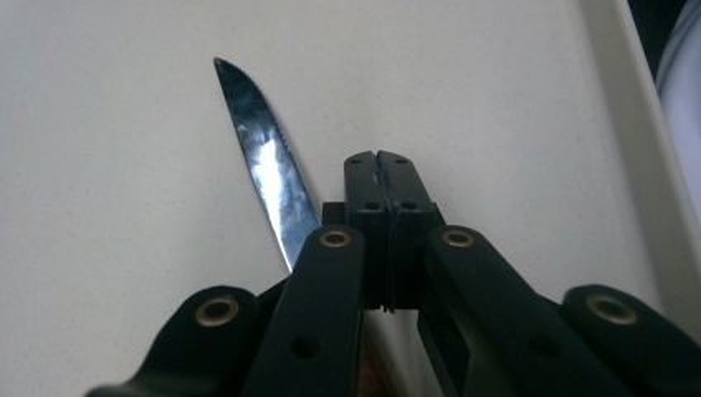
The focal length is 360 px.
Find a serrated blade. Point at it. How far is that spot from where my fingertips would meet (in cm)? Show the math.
Where the fingertips would meet: pixel (383, 219), depth ≈ 11.2 cm
Serrated blade: pixel (270, 162), depth ≈ 11.6 cm
Ahead = object depth - fingertip depth = 11.6 - 11.2 = 0.4 cm
Right of the fingertips ≈ -3.6 cm
Down from the fingertips ≈ -1.8 cm
Straight-line distance = √(ahead² + right² + down²) = √(0.4² + (-3.6)² + (-1.8)²) = 4.0 cm
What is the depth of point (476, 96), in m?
0.117
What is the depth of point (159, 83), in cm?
13.7
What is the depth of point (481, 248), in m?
0.073
